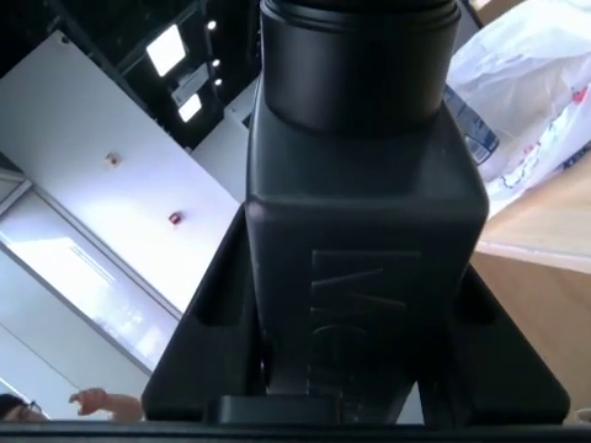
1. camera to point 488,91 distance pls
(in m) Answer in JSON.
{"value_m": 0.58}
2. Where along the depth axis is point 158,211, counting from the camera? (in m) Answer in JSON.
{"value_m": 4.22}
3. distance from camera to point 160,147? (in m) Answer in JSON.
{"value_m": 4.21}
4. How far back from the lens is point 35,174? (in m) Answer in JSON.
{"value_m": 3.99}
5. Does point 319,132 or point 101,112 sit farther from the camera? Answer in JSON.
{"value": "point 101,112"}
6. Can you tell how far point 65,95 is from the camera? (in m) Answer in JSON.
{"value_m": 4.05}
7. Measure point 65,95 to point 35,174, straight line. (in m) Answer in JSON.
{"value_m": 0.85}
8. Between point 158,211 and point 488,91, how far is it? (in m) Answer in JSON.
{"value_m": 4.02}
